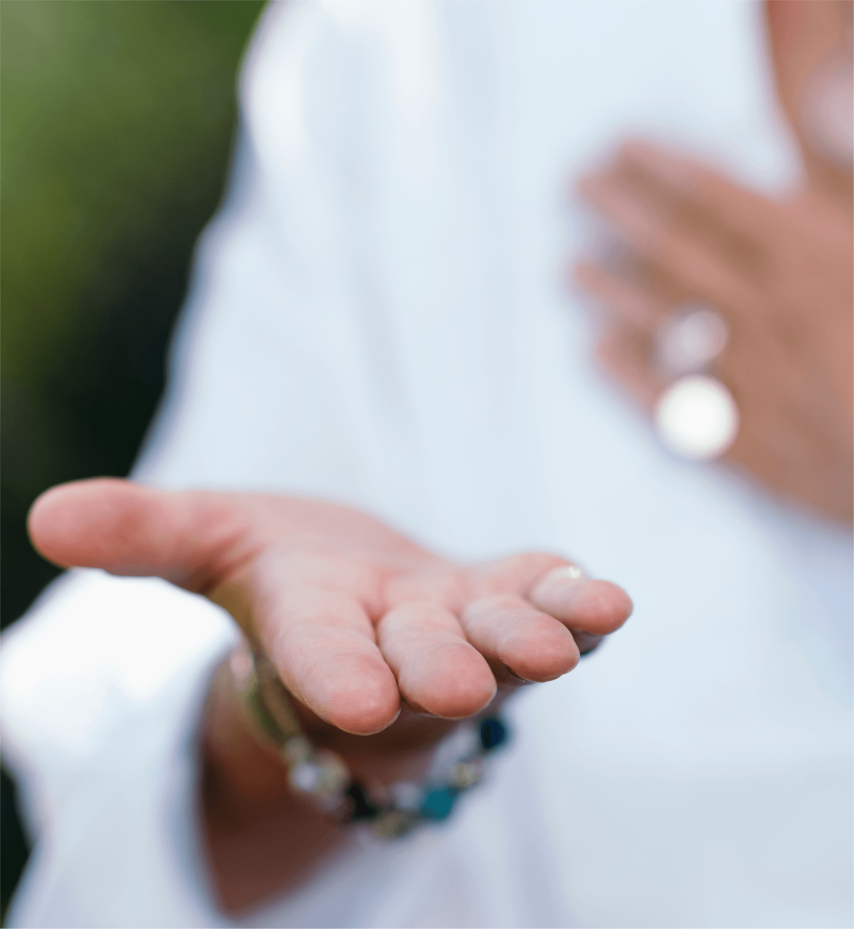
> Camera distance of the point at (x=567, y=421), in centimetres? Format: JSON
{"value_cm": 35.3}
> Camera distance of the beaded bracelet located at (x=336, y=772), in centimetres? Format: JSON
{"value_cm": 27.7}
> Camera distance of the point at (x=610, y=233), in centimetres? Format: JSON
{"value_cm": 38.1}
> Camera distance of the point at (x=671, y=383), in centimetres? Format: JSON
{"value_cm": 36.2}
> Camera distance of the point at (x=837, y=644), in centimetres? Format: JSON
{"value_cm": 30.6}
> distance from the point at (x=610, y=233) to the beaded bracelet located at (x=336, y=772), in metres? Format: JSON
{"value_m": 0.206}
